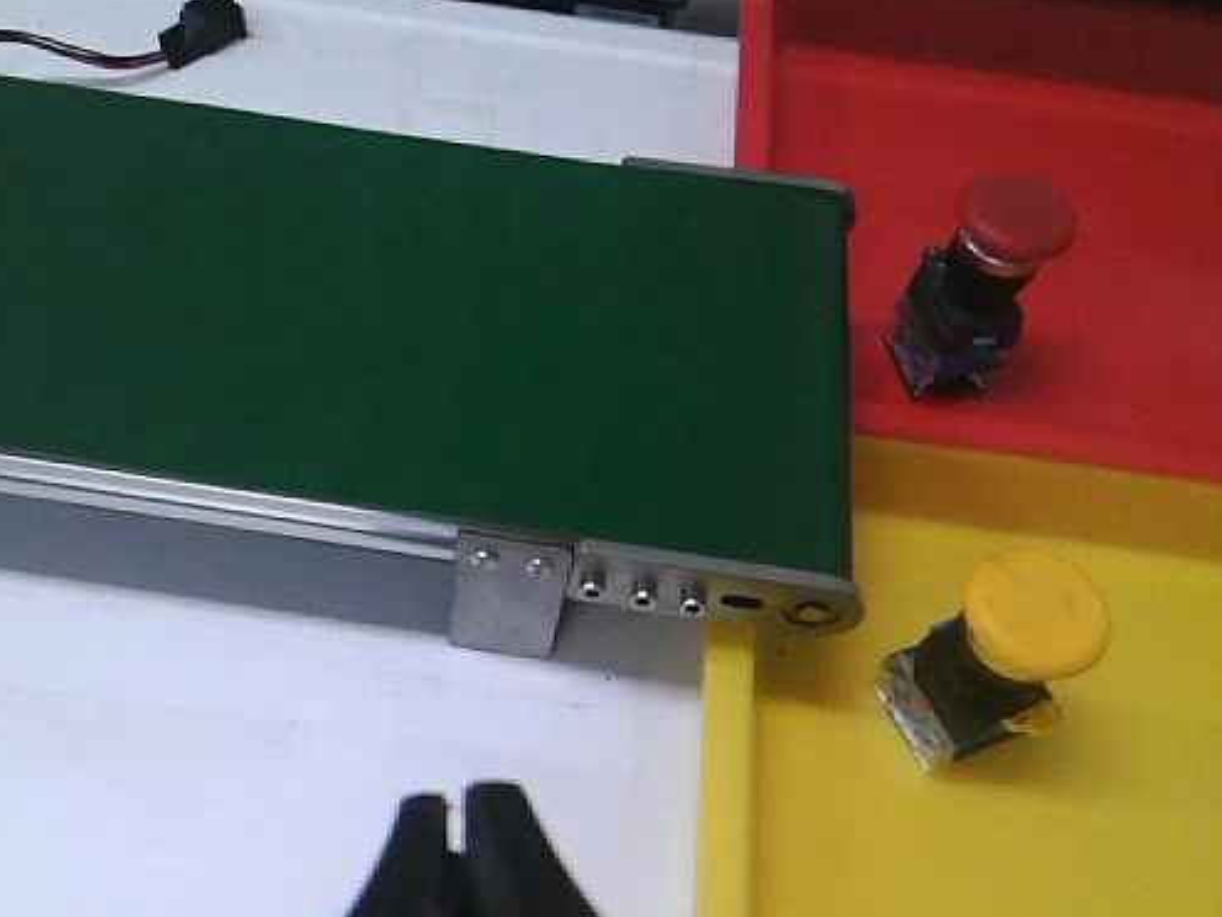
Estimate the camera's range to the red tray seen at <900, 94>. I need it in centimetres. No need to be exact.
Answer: 54cm
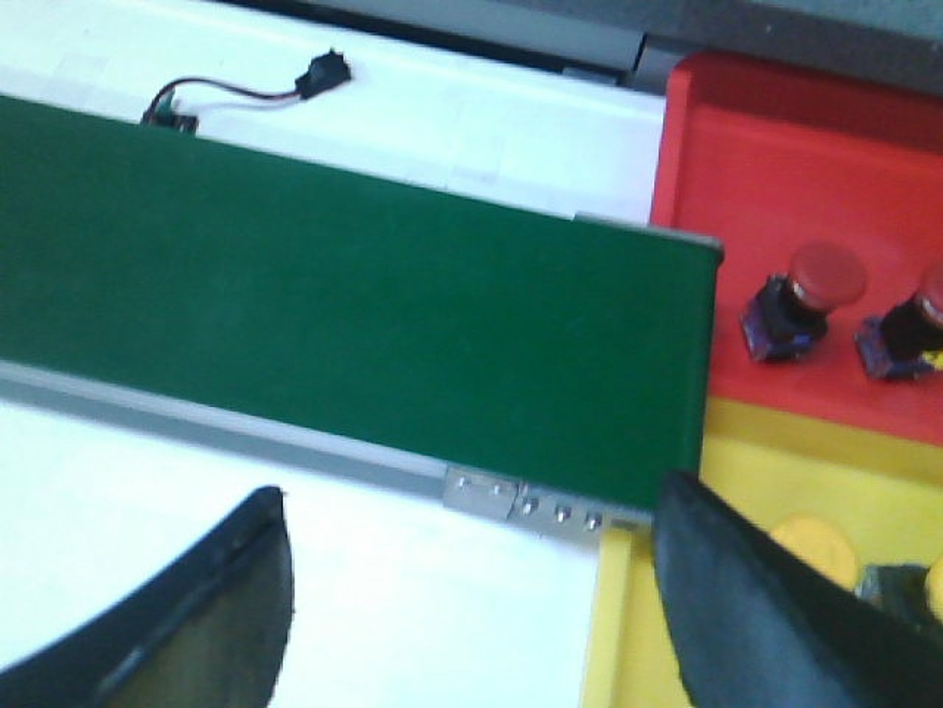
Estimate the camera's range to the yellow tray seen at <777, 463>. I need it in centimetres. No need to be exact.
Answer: 40cm
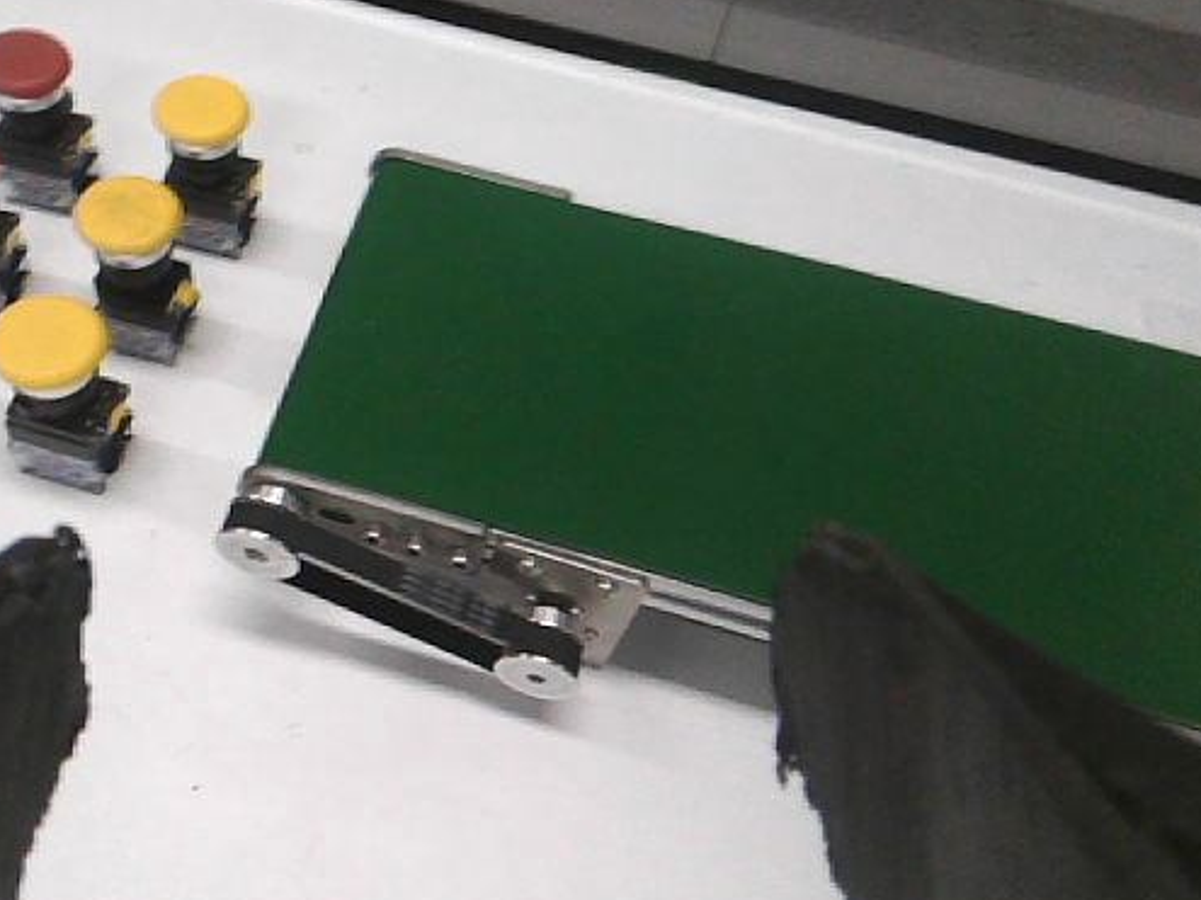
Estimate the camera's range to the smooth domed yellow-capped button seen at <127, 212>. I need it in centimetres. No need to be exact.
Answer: 43cm
